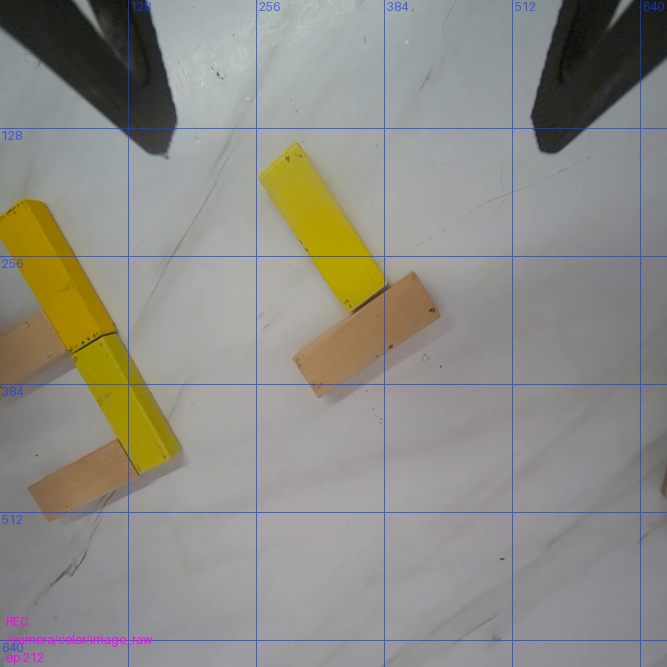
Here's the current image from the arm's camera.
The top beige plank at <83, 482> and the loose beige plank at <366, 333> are 23.0cm apart.
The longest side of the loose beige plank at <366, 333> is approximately 8.8cm.
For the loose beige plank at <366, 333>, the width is 2.9cm.
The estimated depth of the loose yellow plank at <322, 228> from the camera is 21.7cm.
